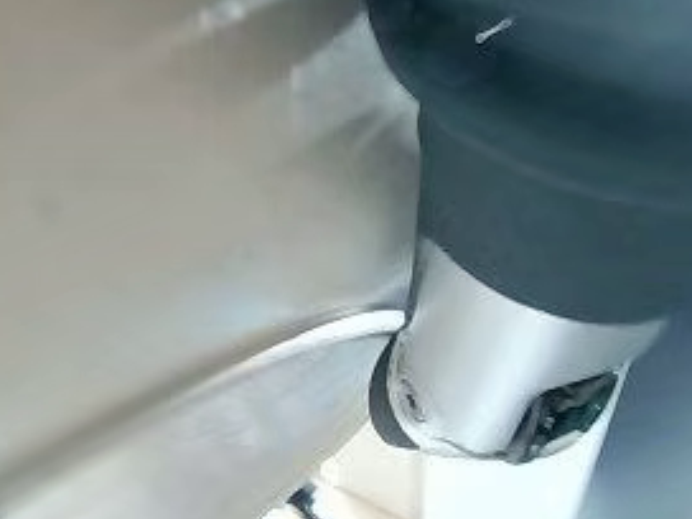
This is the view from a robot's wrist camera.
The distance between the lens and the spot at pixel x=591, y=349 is 5.5 inches.
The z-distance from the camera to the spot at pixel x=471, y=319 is 5.4 inches.
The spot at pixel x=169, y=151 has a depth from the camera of 3.5 inches.
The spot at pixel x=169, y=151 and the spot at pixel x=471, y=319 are 2.6 inches apart.
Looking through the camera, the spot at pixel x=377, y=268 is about 4.9 inches away.
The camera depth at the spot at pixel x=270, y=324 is 4.3 inches.
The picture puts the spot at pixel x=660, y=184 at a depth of 3.8 inches.
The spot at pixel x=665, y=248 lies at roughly 4.7 inches from the camera.
